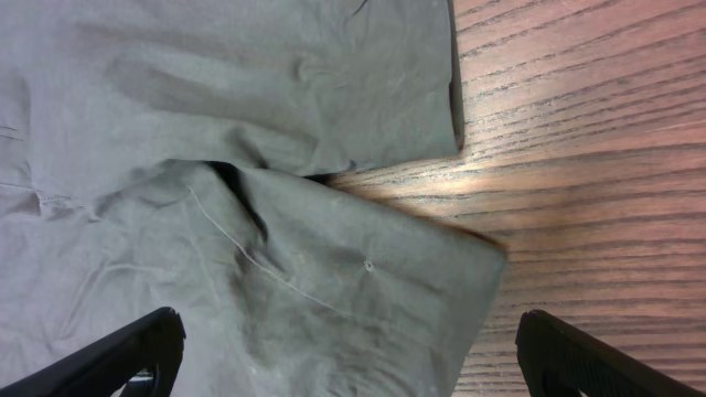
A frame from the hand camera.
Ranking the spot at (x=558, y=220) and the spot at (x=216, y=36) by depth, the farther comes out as the spot at (x=216, y=36).
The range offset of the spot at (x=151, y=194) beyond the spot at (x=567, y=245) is 3.1 in.
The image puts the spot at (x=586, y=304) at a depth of 5.8 in.
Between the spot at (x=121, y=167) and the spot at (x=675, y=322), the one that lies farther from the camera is the spot at (x=121, y=167).
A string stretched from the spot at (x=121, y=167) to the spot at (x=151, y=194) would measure 0.9 in.
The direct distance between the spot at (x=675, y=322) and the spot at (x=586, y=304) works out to 1.2 in.
